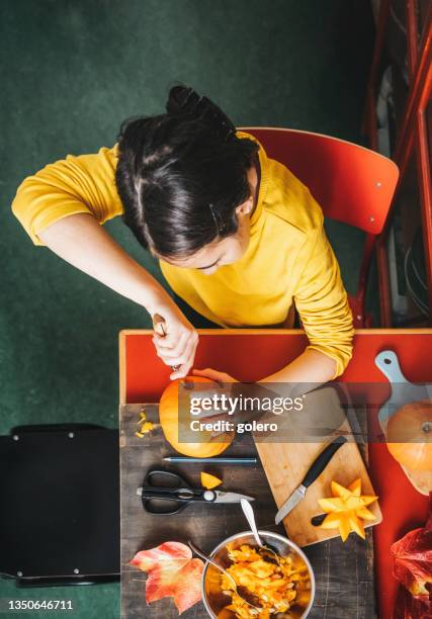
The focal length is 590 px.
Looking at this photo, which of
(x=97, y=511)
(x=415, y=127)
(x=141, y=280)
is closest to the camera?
(x=141, y=280)

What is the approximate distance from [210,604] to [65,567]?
1.25ft

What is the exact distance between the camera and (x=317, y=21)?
79.6 inches

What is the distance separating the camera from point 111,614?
1683mm

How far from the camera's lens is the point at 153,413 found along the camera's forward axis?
104cm

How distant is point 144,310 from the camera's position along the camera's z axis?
1.84m

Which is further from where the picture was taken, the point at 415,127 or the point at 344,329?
the point at 415,127

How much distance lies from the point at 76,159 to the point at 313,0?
1427mm

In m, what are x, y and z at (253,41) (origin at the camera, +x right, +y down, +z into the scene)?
(0.13, -0.92, 2.03)

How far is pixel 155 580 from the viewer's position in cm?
97

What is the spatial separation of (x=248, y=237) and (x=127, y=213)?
0.64 feet

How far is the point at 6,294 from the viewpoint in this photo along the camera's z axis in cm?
187

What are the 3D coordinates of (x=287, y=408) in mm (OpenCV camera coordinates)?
(127, 175, 1049)

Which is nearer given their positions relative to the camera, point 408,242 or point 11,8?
point 408,242

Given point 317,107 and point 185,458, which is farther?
point 317,107

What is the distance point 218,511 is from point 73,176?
0.61 meters

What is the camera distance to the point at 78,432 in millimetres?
1186

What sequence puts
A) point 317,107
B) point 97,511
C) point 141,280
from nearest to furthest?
point 141,280 < point 97,511 < point 317,107

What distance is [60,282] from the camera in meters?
1.87

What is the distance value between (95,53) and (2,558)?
1612mm

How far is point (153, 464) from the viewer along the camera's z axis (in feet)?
3.35

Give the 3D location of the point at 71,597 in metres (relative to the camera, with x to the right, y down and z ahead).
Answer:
(-0.41, 0.82, 1.68)

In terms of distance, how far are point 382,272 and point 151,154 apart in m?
1.15
